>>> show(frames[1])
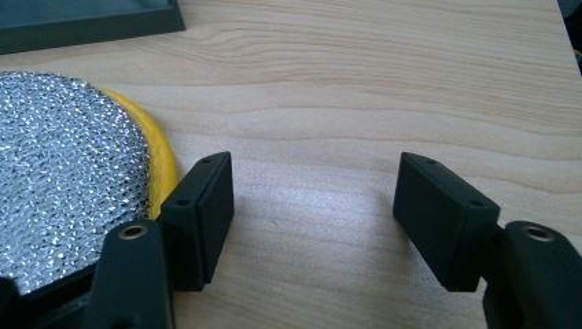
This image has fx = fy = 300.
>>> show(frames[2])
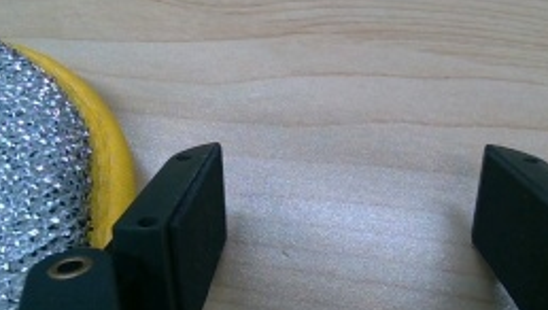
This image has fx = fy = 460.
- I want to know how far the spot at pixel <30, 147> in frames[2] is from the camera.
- That's 94 mm.
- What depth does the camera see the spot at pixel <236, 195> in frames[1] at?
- 112 mm.
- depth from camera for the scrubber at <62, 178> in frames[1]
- 83 mm.
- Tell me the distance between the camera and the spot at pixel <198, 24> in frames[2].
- About 143 mm.
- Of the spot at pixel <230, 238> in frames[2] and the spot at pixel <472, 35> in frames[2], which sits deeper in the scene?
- The spot at pixel <472, 35> in frames[2].
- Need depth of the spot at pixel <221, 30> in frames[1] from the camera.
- Maybe 155 mm.
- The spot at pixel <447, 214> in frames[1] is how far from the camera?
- About 69 mm.
